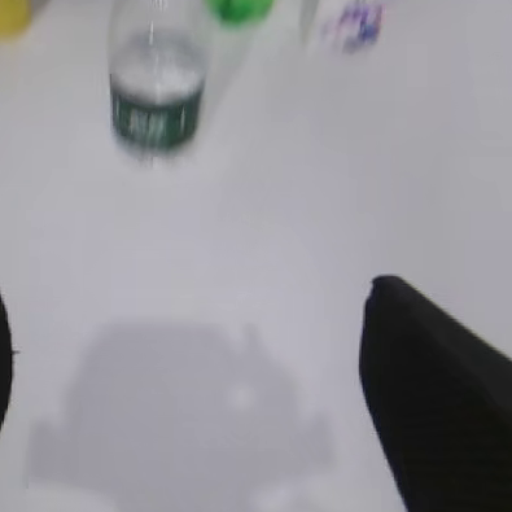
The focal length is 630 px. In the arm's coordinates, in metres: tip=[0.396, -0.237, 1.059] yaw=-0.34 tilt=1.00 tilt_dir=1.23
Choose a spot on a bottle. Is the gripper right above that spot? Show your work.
Bottle: at (158, 62)
Where the gripper would land: (184, 503)
Offset right in the picture ~ -0.011 m
Offset up in the picture ~ 0.194 m
Picture right, in the arm's axes = (cos(yaw), sin(yaw)) = (cos(-0.34), sin(-0.34)) = (0.943, -0.333)
Picture up, in the arm's axes = (-sin(yaw), cos(yaw)) = (0.333, 0.943)
Move = offset right * picture right + offset up * picture up = -0.011 * (0.943, -0.333) + 0.194 * (0.333, 0.943) = (0.054, 0.187) m
New position = tip + move = (0.396, -0.237) + (0.054, 0.187) = (0.450, -0.050) m
Length of the move = sqrt(0.054**2 + 0.187**2) = 0.195 m
Lined up (within 0.02 m)? 0.195 >= 0.02, so no
